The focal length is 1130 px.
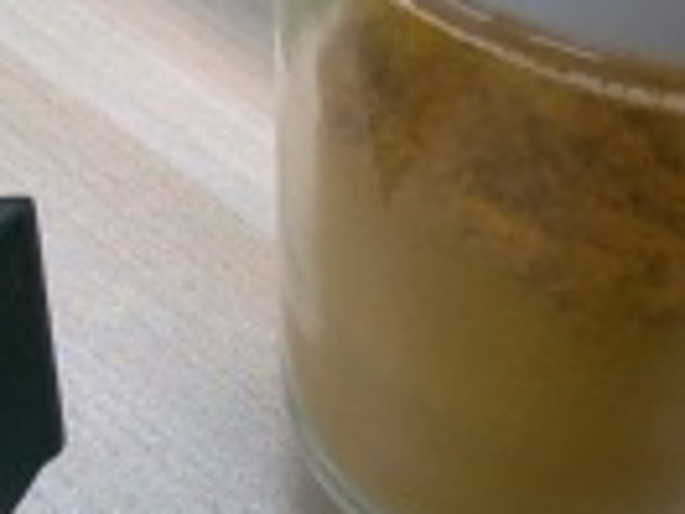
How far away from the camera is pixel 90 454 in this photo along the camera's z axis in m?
0.121

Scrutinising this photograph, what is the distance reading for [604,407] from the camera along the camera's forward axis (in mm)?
85

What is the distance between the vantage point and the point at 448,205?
7.6 cm

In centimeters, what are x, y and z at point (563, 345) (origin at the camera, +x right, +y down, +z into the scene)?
(1.6, 0.6, 8.1)

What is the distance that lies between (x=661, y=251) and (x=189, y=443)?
6.5 centimetres

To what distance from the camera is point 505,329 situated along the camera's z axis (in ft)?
0.268

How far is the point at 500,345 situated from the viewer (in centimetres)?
8.3

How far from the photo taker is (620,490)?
3.72 inches

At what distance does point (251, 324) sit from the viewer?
0.433 feet

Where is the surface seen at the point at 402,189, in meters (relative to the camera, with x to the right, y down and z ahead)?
(0.004, -0.005, 0.078)

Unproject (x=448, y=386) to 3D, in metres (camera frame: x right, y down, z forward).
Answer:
(0.009, 0.010, 0.090)

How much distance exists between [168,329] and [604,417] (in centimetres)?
6.0

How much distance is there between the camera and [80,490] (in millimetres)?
119

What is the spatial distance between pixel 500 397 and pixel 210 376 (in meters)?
0.047

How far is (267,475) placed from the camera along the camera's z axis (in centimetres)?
12.0
